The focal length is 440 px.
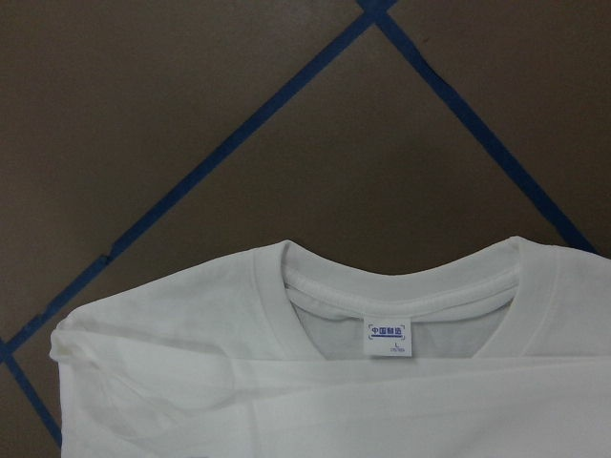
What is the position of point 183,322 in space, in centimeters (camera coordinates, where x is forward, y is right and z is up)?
(32.1, -9.0, -6.9)

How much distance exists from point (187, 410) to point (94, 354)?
8.6cm

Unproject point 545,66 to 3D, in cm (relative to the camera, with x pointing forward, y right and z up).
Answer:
(27.0, 14.7, 9.9)

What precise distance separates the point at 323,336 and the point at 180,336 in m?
0.11

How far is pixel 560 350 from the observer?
0.27 m

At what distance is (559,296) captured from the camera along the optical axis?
0.878ft

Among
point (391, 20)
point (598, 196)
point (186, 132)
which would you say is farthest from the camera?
point (186, 132)

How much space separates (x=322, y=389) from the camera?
0.30 m

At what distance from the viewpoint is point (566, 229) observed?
0.881 ft

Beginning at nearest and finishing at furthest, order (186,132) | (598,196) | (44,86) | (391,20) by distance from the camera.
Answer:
(598,196) < (391,20) < (186,132) < (44,86)

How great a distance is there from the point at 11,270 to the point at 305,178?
25.5cm

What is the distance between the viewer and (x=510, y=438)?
0.28 m

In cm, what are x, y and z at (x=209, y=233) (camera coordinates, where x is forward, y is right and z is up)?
(31.8, -7.0, -0.4)

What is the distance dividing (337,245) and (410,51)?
0.14m

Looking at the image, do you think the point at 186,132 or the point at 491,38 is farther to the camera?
the point at 186,132

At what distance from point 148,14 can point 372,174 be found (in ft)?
0.68

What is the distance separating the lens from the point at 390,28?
0.952 feet

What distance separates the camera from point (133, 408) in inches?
13.09

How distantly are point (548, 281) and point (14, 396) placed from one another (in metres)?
0.41

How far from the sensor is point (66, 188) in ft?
1.13

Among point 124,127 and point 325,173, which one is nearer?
point 325,173

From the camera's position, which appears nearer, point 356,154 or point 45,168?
point 356,154

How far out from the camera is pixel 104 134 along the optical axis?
0.34 meters
